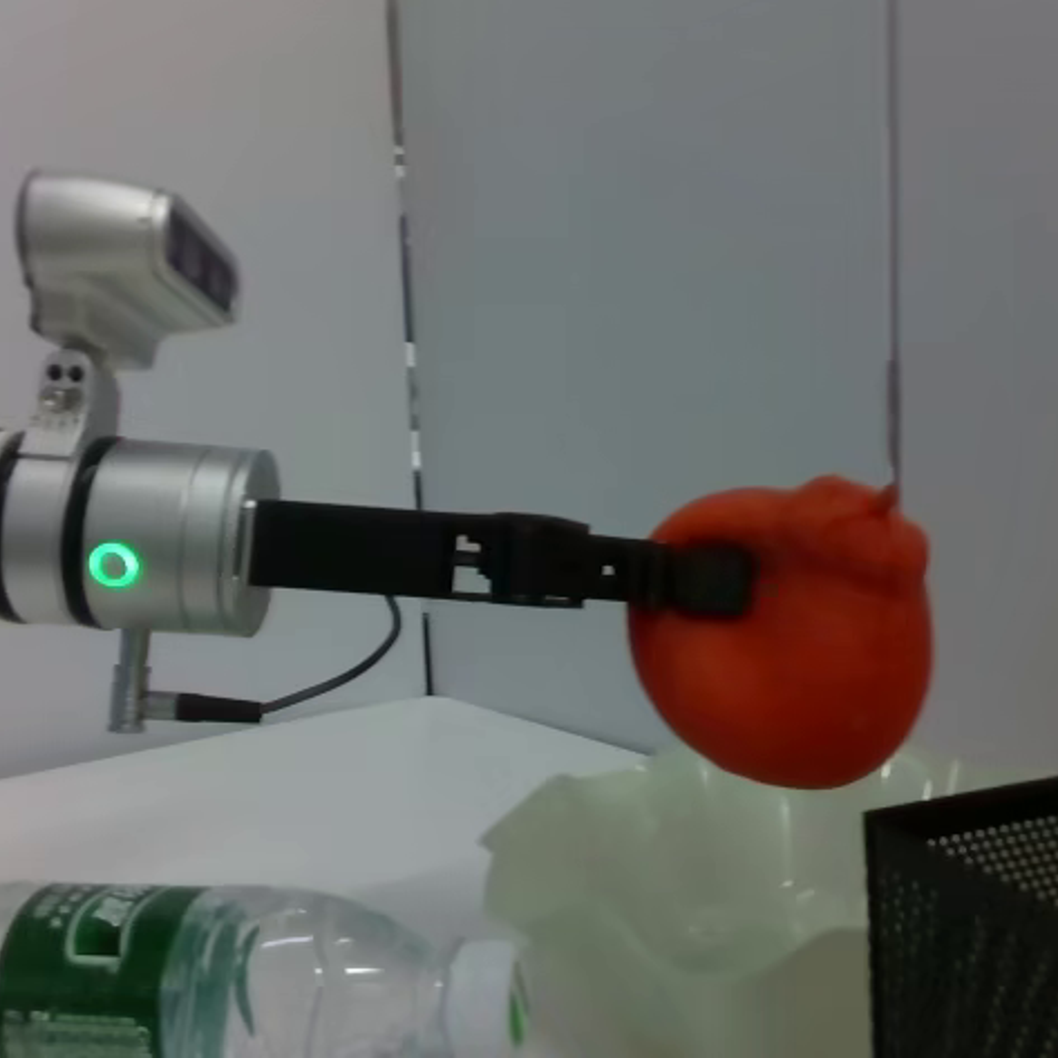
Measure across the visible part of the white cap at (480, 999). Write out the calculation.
Physical span ≈ 1.9 cm
Edge pixels: (446, 999), (511, 999)
Span in the image = 511 - 446 = 65 px
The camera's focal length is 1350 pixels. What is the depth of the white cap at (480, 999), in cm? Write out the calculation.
Distance = focal length × physical span / span in the image = 1350 × 1.9 / 65 = 39.5 cm
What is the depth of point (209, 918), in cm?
39.2
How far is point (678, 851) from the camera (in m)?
0.519
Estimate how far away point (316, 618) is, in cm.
89.2
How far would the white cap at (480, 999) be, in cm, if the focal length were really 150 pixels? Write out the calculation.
Distance = focal length × physical span / span in the image = 150 × 1.9 / 65 = 4.4 cm
